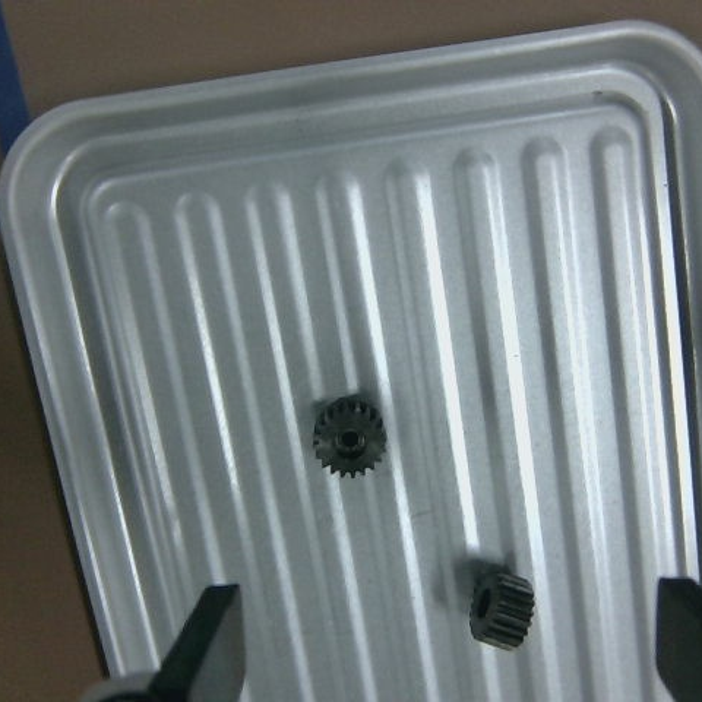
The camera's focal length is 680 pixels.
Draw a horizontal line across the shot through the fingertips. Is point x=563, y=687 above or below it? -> Below.
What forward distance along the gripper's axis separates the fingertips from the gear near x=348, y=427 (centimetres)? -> About 3.7 cm.
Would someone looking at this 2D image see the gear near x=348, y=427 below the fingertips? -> No.
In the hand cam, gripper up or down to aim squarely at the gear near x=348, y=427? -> Up.
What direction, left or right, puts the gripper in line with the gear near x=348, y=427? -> Left.
